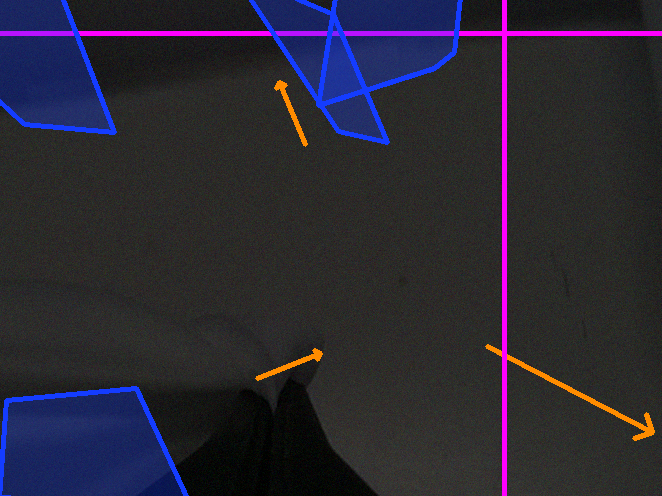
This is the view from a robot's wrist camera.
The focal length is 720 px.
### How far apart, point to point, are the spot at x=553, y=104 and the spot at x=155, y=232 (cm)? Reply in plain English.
The spot at x=553, y=104 and the spot at x=155, y=232 sit about 32.8 centimeters from each other.

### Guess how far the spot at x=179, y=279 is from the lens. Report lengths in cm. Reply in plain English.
In this image, the depth of the spot at x=179, y=279 is roughly 55.5 centimeters.

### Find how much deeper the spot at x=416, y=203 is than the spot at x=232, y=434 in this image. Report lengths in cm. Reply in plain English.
Behind the spot at x=232, y=434, at a greater camera distance, sits the spot at x=416, y=203, by 43.8 centimeters.

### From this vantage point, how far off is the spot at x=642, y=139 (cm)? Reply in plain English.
The z-distance from the camera to the spot at x=642, y=139 is 53.5 centimeters.

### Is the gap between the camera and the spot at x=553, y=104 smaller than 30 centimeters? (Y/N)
N

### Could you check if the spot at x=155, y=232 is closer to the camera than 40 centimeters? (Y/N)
N

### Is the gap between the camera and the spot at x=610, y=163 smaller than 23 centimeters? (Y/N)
N

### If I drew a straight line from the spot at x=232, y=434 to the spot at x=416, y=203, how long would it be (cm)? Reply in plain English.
The distance separating the spot at x=232, y=434 and the spot at x=416, y=203 is roughly 44.9 centimeters.

